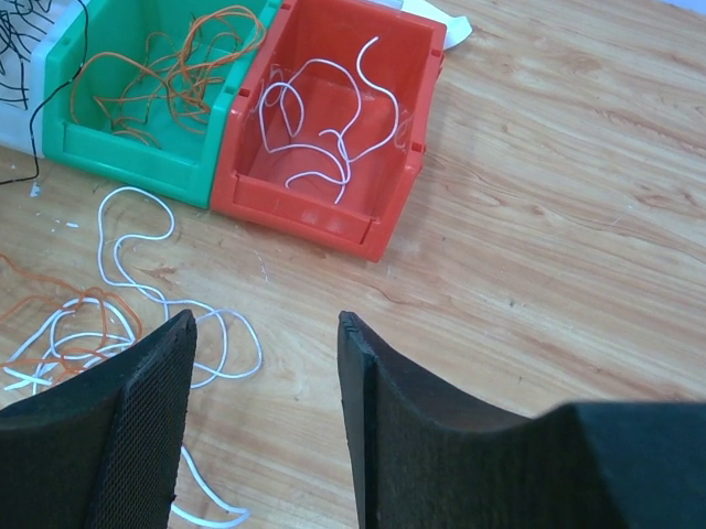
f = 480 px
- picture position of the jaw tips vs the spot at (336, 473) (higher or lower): higher
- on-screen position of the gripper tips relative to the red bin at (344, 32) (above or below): below
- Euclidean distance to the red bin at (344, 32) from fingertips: 29.1 cm
